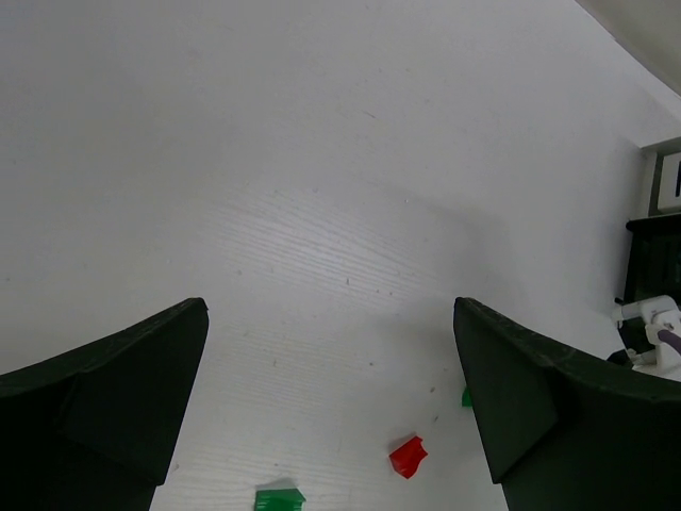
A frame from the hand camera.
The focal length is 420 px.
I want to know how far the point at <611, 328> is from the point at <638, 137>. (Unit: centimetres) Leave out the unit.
26.2
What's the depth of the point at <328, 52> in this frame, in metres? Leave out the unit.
0.351
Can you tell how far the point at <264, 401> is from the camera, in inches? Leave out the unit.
12.2
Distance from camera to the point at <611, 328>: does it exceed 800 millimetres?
Nope
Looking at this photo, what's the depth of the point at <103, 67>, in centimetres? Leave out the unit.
27.5
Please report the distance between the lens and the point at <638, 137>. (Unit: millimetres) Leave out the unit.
554
